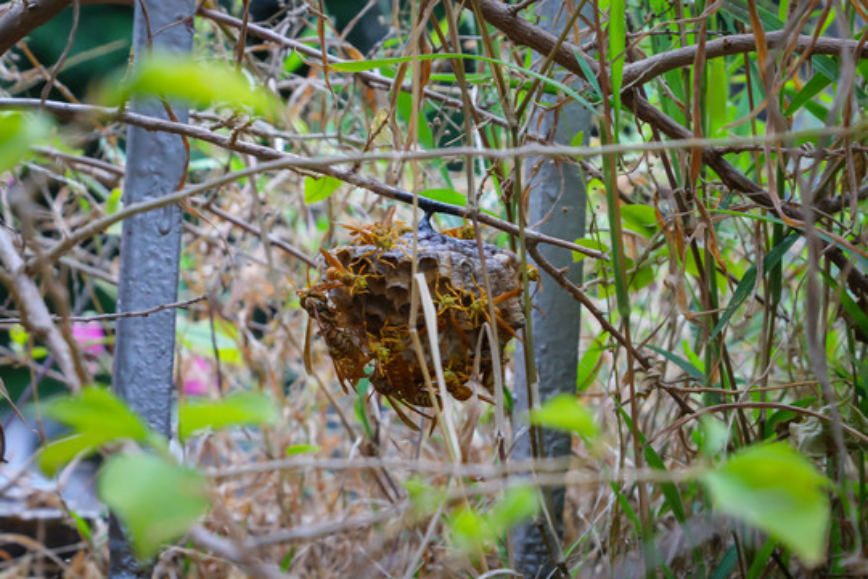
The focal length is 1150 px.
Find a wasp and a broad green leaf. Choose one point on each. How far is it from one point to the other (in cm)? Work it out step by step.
Wasp: at (380, 234), depth ≈ 48.7 cm
Broad green leaf: at (452, 57), depth ≈ 46.1 cm
Offset across the image ≈ 7.6 cm
Depth offset = 48.7 - 46.1 = 2.6 cm
Distance = √(offset across the image² + depth offset²) = √(7.6² + 2.6²) = 8.0 cm
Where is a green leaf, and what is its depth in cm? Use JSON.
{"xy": [192, 84], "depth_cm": 29.1}
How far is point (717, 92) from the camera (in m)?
0.635
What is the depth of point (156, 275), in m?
0.543
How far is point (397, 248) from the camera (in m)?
0.478
